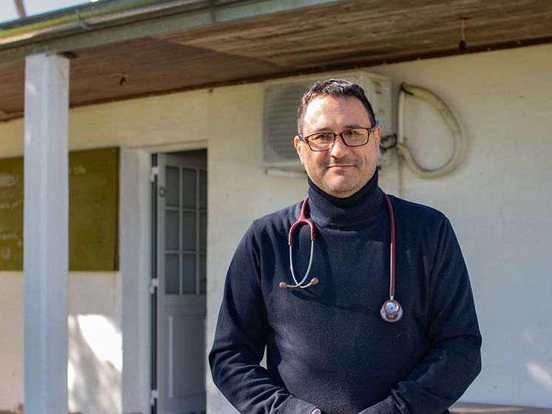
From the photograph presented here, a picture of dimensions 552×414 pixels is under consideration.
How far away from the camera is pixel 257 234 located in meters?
2.45

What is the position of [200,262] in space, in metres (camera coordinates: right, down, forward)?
(-0.66, 0.49, 8.70)

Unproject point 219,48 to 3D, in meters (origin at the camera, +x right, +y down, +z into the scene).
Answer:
(-0.34, -0.97, 6.20)

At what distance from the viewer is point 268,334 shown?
8.09ft

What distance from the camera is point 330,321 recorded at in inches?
90.0

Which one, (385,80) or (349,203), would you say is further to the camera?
(385,80)

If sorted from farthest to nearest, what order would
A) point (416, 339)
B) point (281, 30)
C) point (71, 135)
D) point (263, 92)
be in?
point (71, 135) → point (263, 92) → point (281, 30) → point (416, 339)

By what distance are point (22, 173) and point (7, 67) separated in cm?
235

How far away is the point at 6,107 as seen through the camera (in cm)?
865

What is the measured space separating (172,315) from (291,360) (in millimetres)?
6101

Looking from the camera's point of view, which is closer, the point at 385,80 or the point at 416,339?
the point at 416,339

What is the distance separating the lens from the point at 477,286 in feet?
20.4

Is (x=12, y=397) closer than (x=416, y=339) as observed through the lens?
No

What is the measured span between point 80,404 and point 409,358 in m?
6.54

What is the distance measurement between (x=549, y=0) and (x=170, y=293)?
4.45 m

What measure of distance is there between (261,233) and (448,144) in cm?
413

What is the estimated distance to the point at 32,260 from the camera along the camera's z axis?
20.2 feet

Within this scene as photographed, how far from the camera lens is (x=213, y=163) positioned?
25.0ft

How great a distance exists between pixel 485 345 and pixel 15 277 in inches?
181

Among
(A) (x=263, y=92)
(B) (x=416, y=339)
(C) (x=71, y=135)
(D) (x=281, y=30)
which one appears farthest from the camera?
(C) (x=71, y=135)

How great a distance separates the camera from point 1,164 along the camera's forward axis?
9102 mm

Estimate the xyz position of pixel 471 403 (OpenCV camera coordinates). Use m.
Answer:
(1.24, 1.24, 6.16)

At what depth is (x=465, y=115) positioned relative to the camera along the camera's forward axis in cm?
631
